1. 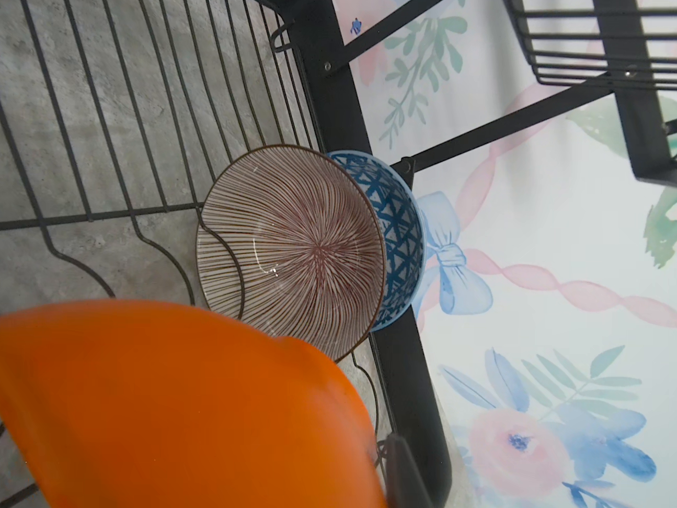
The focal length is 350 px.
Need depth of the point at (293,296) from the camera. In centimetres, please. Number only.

23.1

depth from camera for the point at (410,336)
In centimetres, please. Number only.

30.0

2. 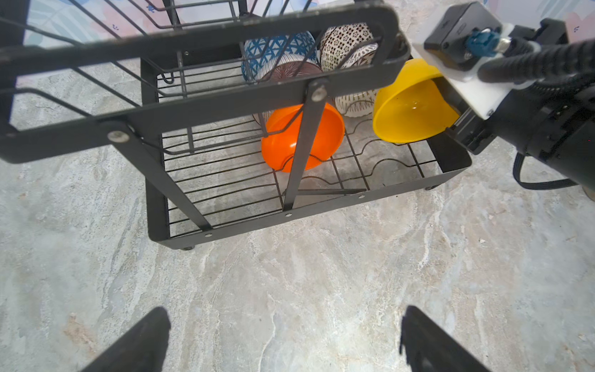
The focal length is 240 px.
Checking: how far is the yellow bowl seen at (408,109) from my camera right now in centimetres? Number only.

31.0

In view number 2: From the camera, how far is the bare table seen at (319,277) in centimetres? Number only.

32.4

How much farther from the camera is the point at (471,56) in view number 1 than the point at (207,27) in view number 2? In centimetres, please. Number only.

23.1

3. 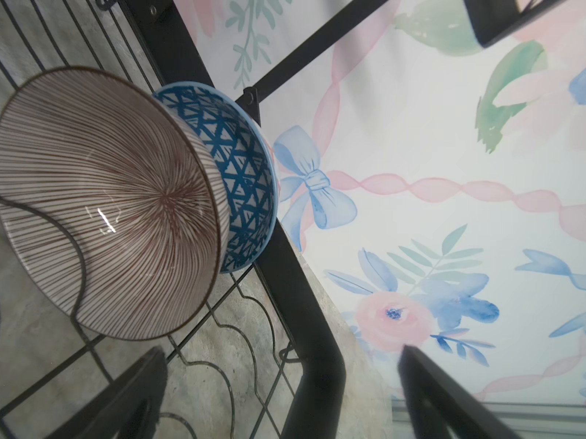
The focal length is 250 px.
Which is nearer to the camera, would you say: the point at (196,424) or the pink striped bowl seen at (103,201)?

pink striped bowl seen at (103,201)

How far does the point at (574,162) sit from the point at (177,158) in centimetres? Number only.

35.6

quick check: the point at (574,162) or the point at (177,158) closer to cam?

point at (177,158)

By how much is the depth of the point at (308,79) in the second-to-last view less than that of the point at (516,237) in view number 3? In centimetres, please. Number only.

18.5

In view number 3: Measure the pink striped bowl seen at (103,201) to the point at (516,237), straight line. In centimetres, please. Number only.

40.8

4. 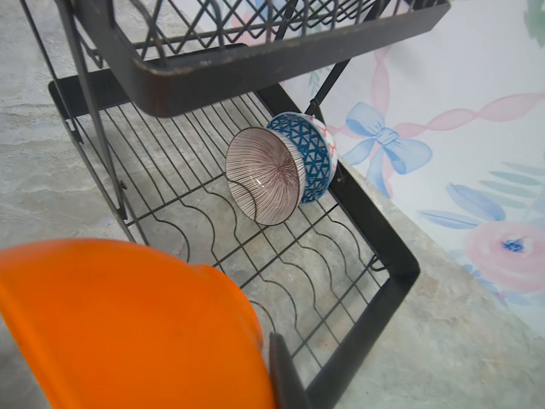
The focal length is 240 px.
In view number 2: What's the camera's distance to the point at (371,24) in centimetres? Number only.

10.0

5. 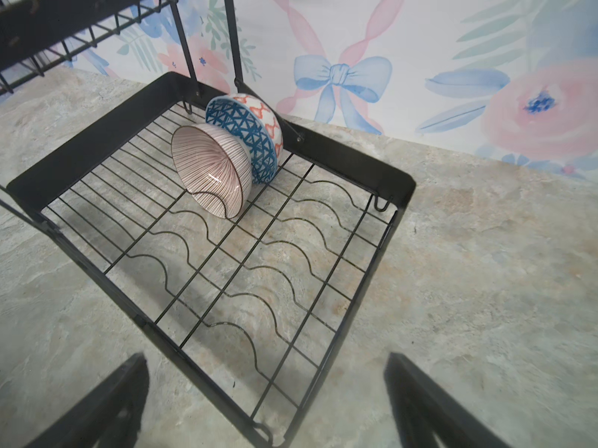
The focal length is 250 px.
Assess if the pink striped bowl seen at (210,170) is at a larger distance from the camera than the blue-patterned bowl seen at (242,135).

Yes.

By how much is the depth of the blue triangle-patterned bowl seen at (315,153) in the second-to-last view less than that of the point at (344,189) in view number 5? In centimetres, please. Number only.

4.9

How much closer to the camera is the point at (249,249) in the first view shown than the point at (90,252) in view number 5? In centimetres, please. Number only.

7.1

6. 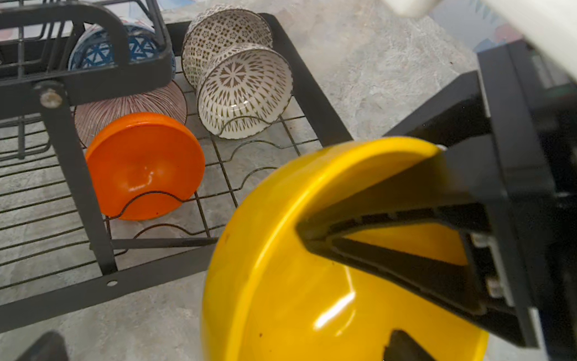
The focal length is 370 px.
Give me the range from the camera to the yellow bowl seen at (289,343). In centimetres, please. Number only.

16.9

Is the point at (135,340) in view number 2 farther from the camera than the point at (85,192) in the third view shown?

No.

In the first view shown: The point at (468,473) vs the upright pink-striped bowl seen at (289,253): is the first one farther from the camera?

Yes.

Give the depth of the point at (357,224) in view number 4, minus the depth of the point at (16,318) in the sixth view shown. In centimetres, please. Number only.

12.0

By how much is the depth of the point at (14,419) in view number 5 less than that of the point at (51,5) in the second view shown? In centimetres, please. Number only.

11.4

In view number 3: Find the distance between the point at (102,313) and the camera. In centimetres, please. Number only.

13.0

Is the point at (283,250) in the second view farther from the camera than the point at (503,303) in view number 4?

No.

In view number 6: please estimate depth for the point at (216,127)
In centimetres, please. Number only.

42.6

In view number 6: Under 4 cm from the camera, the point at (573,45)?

No.

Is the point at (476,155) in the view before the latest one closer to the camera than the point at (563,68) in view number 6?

No.

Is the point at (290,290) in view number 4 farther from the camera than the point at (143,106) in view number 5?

No.

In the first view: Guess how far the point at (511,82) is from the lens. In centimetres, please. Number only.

30.3

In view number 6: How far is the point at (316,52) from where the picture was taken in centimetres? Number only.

57.3

